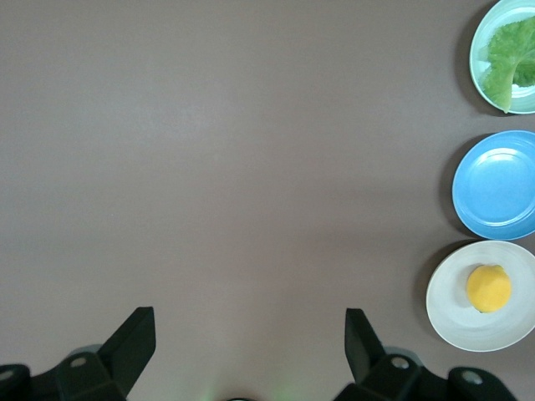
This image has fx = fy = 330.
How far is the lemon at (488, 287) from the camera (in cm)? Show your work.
Real size ≈ 8.4 cm
Opposite edges: (488, 265), (488, 312)
Apparent size = 312 - 265 = 47 px
Depth = focal length × real size / apparent size = 330 × 8.4 / 47 = 59.0 cm
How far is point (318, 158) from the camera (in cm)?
59.4
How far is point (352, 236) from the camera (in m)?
0.620
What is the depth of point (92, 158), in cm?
60.3
